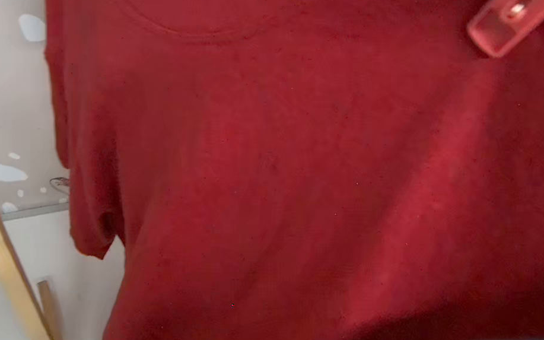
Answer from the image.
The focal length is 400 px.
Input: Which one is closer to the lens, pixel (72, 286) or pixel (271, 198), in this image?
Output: Pixel (271, 198)
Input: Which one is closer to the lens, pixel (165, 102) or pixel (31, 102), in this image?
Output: Pixel (165, 102)
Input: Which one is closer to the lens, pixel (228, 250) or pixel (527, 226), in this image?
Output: Pixel (527, 226)
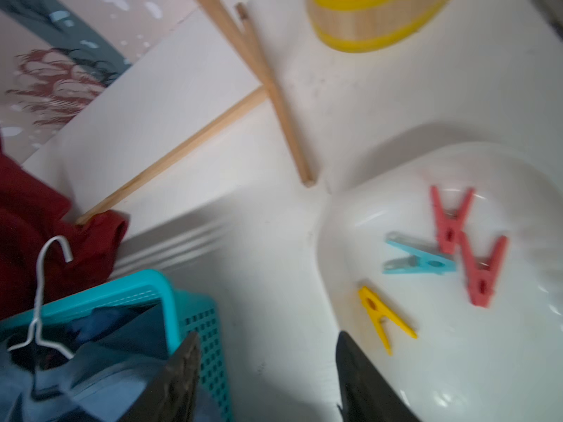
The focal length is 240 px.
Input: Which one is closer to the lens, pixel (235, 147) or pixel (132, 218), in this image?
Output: Pixel (235, 147)
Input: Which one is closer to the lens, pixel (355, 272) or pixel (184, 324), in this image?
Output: Pixel (184, 324)
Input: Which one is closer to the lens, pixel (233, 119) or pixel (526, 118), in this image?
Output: Pixel (526, 118)
